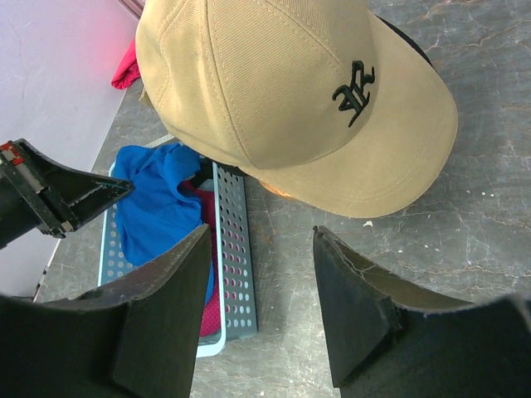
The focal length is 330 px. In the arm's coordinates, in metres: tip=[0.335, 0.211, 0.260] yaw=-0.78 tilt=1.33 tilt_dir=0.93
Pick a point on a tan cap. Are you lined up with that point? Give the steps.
Tan cap: pixel (301, 93)
Where the gripper would land, going straight down: (372, 294)
Gap right in the picture ≈ 0.015 m, after correcting for the viewing angle (in raw pixels, the point is left of the landing spot)
Gap up in the picture ≈ 0.098 m
Picture right, in the arm's axes = (cos(yaw), sin(yaw)) = (cos(-0.78), sin(-0.78)) = (0.711, -0.703)
Picture up, in the arm's axes = (-sin(yaw), cos(yaw)) = (0.703, 0.711)
Move = gap right × picture right + gap up × picture up = 0.015 × (0.711, -0.703) + 0.098 × (0.703, 0.711) = (0.080, 0.059) m
Target = tip + move = (0.335, 0.211) + (0.080, 0.059) = (0.415, 0.270) m
Length of the move = √(0.080² + 0.059²) = 0.099 m
Lined up (within 0.02 m)? 0.099 ≥ 0.02, so no
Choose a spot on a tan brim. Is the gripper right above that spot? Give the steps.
Tan brim: pixel (373, 177)
Where the gripper would land, going straight down: (372, 294)
Gap right in the picture ≈ 0.036 m
Gap up in the picture ≈ 0.080 m
Picture right, in the arm's axes = (cos(yaw), sin(yaw)) = (cos(-0.78), sin(-0.78)) = (0.711, -0.703)
Picture up, in the arm's axes = (-sin(yaw), cos(yaw)) = (0.703, 0.711)
Move = gap right × picture right + gap up × picture up = 0.036 × (0.711, -0.703) + 0.080 × (0.703, 0.711) = (0.082, 0.032) m
Target = tip + move = (0.335, 0.211) + (0.082, 0.032) = (0.417, 0.243) m
Length of the move = √(0.082² + 0.032²) = 0.088 m
Lined up (within 0.02 m)? 0.088 ≥ 0.02, so no
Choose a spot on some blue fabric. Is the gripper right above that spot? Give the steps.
Blue fabric: pixel (158, 215)
Where the gripper would land, going straight down: (372, 294)
Gap right in the picture ≈ -0.216 m
Gap up in the picture ≈ 0.093 m
Picture right, in the arm's axes = (cos(yaw), sin(yaw)) = (cos(-0.78), sin(-0.78)) = (0.711, -0.703)
Picture up, in the arm's axes = (-sin(yaw), cos(yaw)) = (0.703, 0.711)
Move = gap right × picture right + gap up × picture up = -0.216 × (0.711, -0.703) + 0.093 × (0.703, 0.711) = (-0.088, 0.218) m
Target = tip + move = (0.335, 0.211) + (-0.088, 0.218) = (0.247, 0.429) m
Length of the move = √((-0.088)² + 0.218²) = 0.235 m
Lined up (within 0.02 m)? 0.235 ≥ 0.02, so no
